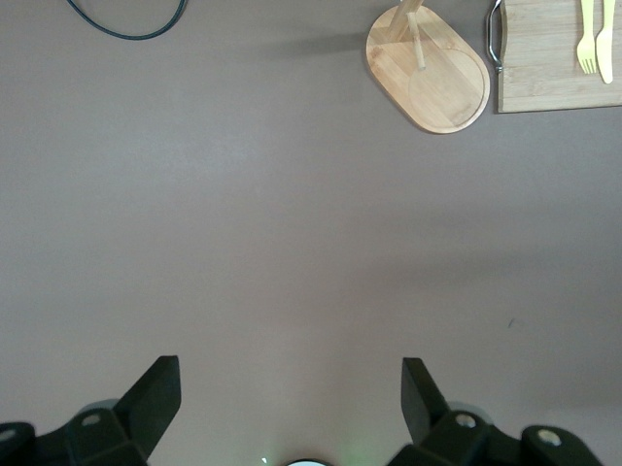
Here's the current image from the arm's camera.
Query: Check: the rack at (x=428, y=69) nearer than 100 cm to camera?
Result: Yes
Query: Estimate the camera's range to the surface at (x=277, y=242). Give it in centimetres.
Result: 64.2 cm
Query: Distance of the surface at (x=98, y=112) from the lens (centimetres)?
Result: 61.1 cm
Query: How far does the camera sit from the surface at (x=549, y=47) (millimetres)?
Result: 571 mm
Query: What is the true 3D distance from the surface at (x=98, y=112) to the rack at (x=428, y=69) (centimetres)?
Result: 53.4 cm
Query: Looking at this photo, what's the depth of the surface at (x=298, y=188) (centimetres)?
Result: 62.8 cm
